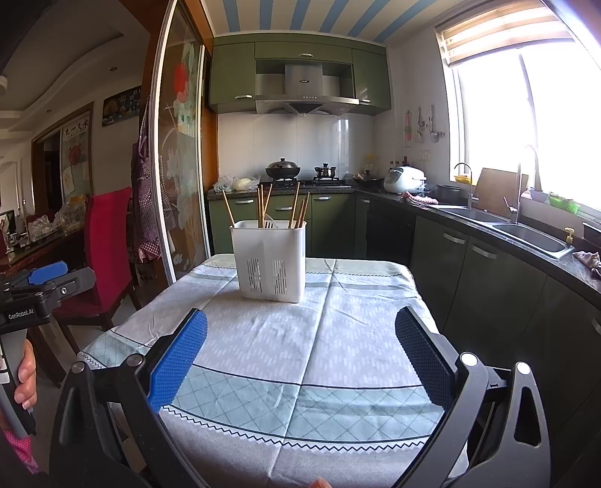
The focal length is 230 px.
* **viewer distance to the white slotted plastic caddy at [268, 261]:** 44 cm.
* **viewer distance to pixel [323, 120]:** 221 cm.
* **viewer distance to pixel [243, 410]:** 23 cm.
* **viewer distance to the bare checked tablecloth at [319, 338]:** 36 cm.
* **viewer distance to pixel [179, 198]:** 122 cm.
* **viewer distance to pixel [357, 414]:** 22 cm.
